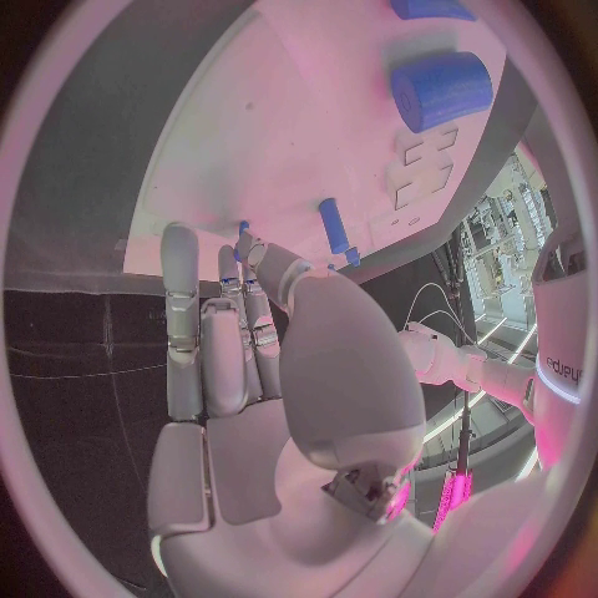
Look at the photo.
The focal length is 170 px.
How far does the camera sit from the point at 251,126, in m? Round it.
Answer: ~0.07 m
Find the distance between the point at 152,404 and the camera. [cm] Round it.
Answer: ~53 cm
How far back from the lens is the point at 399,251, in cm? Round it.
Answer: ~42 cm
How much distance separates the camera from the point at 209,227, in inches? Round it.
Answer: ~5 in
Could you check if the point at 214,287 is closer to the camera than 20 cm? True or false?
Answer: False
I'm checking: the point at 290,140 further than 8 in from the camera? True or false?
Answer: False
